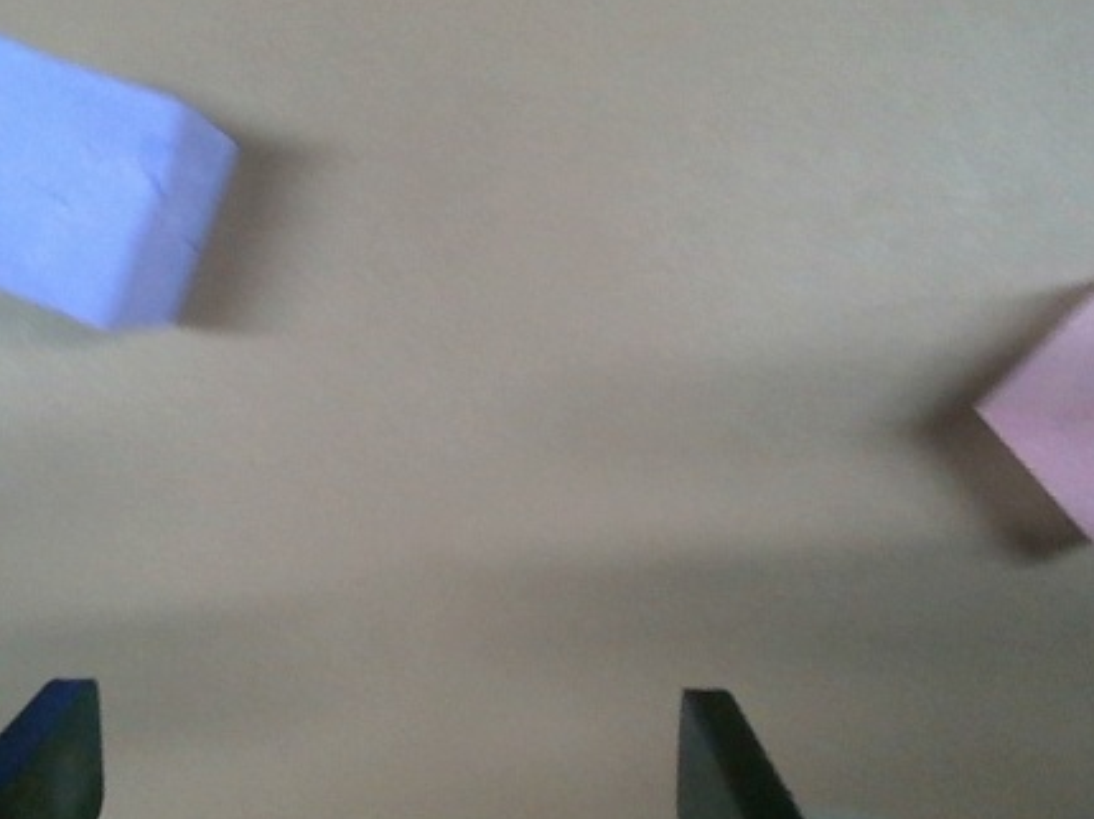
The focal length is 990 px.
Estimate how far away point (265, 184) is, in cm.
31.0
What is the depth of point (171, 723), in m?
0.318
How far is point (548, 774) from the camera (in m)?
0.319
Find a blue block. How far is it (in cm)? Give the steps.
Pixel: (69, 184)
Opposite edges: (25, 299), (106, 74)
Size in pixels = sqrt((106 - 25)^2 + (299 - 74)^2) = 239 px
Actual size ≈ 6.1 cm
Depth = focal length * actual size / size in pixels = 990 * 6.1 / 239 = 25.3 cm
